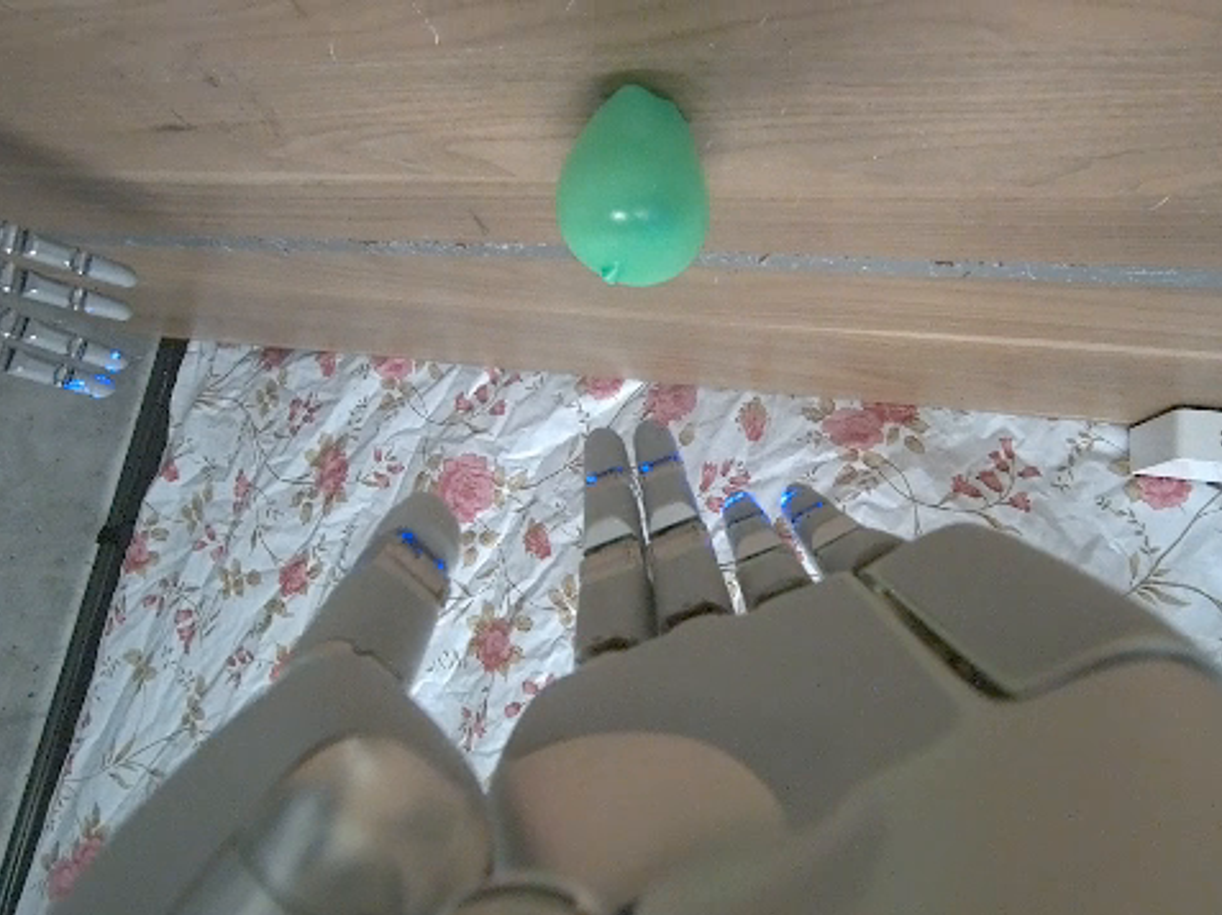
width of the green ball in scene:
67 millimeters
